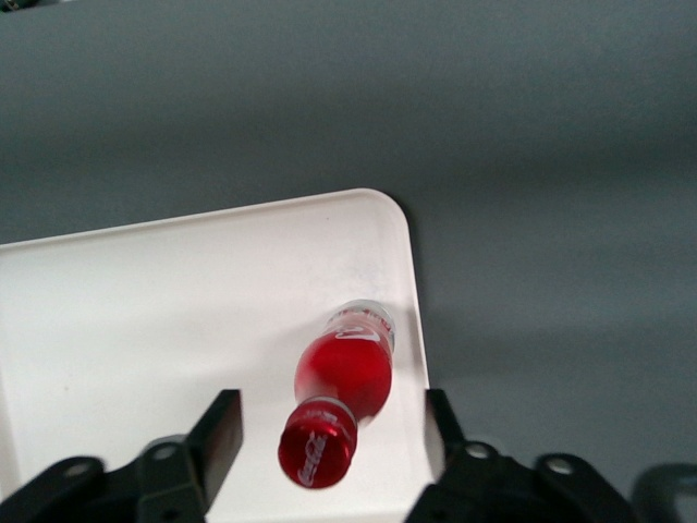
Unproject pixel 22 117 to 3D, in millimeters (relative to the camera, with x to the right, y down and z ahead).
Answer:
(-272, -119, 341)

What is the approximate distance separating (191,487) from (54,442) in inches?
14.64

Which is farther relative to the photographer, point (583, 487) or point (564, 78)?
point (564, 78)

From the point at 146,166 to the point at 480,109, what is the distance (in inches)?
10.38

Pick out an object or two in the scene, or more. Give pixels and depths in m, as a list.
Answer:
- small red coke bottle (345, 376): 0.189 m

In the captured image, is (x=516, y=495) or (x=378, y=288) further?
(x=378, y=288)

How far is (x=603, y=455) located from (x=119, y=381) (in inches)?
15.46

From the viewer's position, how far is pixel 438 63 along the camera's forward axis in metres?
0.31

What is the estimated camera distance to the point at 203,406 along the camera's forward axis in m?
0.34

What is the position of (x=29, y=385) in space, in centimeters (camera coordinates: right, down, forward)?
(-27.8, 10.6, 35.7)

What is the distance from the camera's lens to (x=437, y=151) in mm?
314

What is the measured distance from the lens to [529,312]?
31.6cm

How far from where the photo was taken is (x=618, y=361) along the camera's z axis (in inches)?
12.32

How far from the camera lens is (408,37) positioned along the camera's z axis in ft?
1.02

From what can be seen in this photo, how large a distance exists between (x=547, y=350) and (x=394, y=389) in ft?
0.39

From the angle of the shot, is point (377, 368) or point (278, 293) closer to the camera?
point (377, 368)

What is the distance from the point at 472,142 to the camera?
31.1 centimetres

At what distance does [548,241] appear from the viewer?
31.1 centimetres
